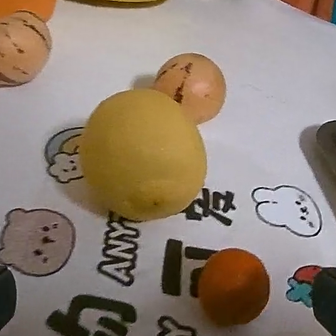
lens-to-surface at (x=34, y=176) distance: 22.3 cm
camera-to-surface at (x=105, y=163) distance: 19.0 cm
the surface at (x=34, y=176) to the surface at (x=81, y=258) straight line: 5.5 cm
